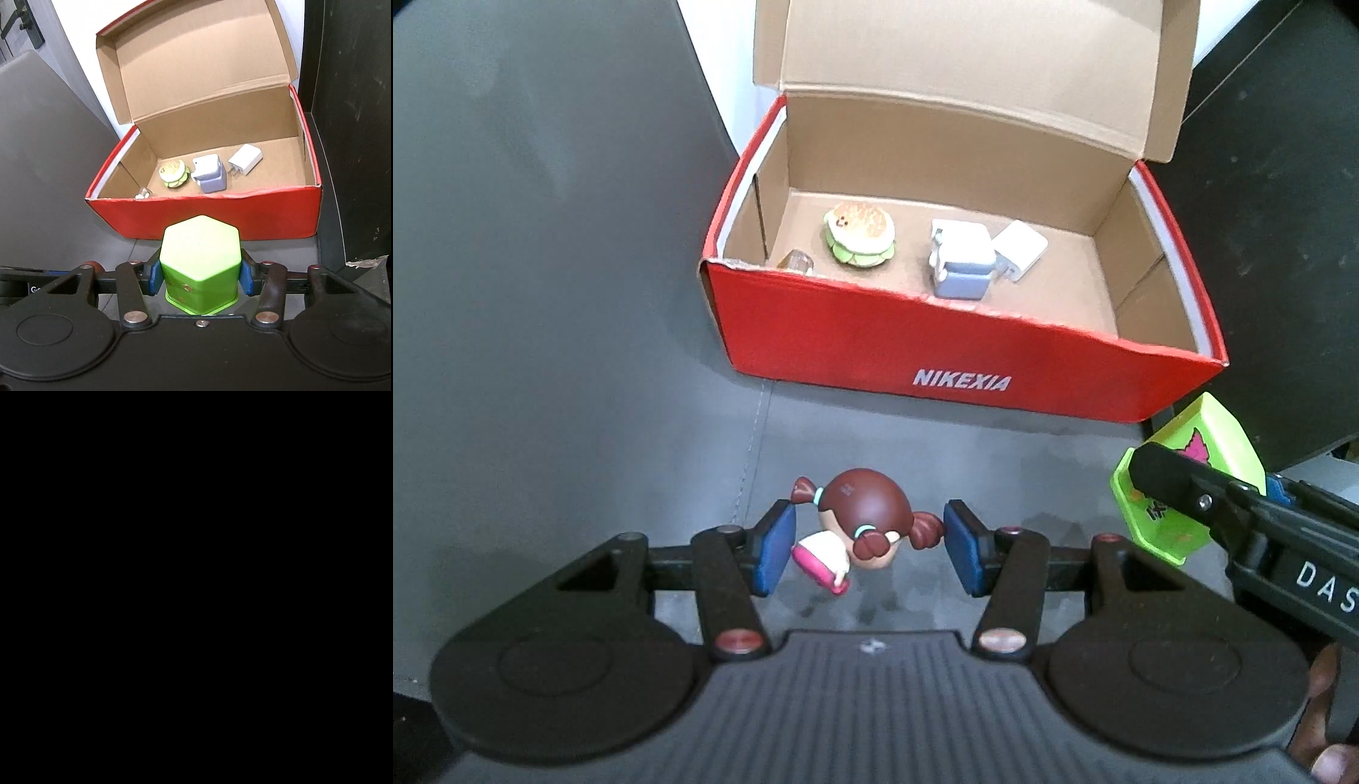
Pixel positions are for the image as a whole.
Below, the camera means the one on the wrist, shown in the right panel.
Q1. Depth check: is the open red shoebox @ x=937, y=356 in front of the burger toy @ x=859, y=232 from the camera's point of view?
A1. Yep.

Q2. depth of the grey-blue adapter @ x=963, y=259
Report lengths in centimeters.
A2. 29.2 centimeters.

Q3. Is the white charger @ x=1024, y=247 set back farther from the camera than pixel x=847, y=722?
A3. Yep.

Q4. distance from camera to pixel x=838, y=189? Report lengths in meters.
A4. 0.366 meters.

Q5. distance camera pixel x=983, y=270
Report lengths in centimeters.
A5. 29.8 centimeters.

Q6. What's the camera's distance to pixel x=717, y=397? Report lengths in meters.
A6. 0.272 meters.

